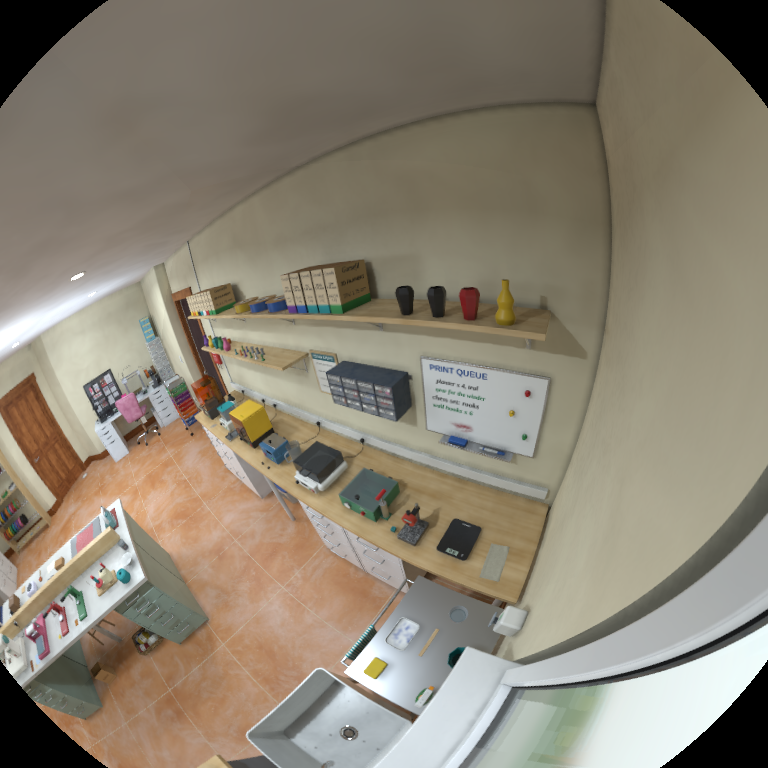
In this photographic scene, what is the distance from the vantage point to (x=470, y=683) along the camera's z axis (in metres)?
0.441

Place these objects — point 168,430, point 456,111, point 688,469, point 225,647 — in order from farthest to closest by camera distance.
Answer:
point 168,430 → point 225,647 → point 456,111 → point 688,469

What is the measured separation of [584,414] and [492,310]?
610 mm

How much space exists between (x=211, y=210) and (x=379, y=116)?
1.441 m

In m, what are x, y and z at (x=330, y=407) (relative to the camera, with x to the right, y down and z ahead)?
(-0.393, 0.173, 2.066)

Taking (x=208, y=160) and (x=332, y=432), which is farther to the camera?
(x=332, y=432)

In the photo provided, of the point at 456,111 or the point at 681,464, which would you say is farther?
the point at 456,111

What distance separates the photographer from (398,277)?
1222 millimetres

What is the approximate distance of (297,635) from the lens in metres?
1.464

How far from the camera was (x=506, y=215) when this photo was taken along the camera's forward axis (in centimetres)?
82.9

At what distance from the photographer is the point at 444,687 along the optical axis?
1.461ft

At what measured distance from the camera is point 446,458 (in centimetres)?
162.7

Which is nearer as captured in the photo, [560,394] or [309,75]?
[309,75]

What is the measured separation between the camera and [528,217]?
0.788 metres

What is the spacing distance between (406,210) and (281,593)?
2.714 m

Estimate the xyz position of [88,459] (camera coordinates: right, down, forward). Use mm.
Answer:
(-6003, 1534, 3394)

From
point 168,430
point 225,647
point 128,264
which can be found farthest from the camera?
point 168,430

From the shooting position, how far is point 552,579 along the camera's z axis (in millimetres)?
590

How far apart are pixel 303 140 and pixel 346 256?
621mm

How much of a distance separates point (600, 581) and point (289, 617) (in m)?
2.266

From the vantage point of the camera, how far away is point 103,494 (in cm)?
273.8

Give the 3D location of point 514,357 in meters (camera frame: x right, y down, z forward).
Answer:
(0.541, -0.110, 1.094)

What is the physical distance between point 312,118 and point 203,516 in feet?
11.565
